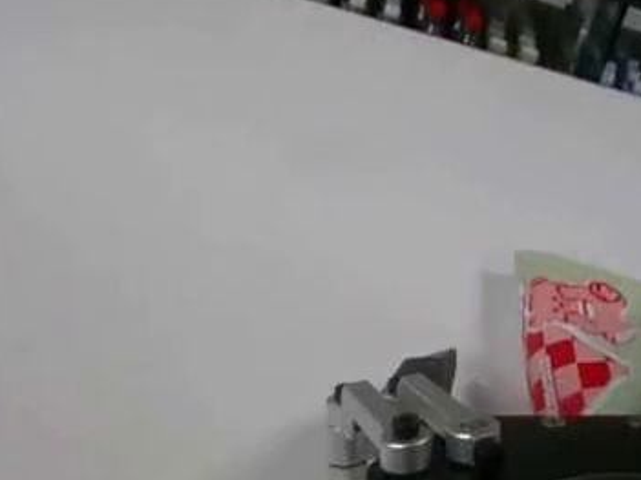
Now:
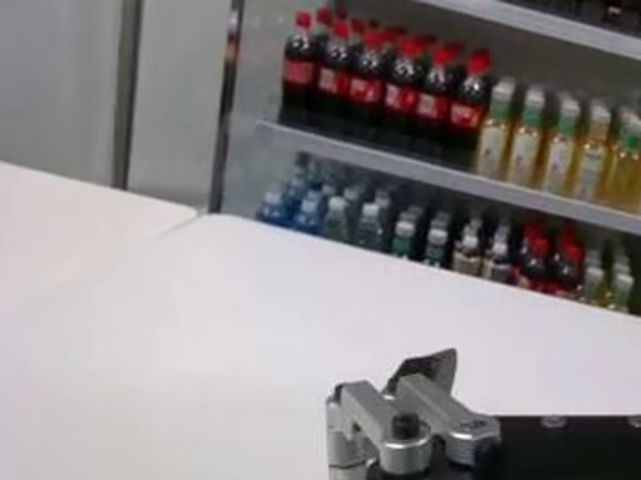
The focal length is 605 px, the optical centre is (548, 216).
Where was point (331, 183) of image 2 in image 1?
out of view
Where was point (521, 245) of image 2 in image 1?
[417, 10]
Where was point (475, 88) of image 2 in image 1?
out of view
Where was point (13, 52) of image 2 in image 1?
out of view
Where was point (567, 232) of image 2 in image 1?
out of view
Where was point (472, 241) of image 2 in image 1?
[360, 1]
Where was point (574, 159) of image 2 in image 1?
out of view
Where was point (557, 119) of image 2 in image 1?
out of view
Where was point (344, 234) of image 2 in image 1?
out of view
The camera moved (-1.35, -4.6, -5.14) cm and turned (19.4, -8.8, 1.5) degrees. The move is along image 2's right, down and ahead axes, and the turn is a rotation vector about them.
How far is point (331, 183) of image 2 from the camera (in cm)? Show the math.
In image 1: out of view, so can't triangulate
Depth ≈ 148.0 cm
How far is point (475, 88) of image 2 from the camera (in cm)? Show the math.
In image 1: out of view, so can't triangulate
Depth ≈ 127.5 cm
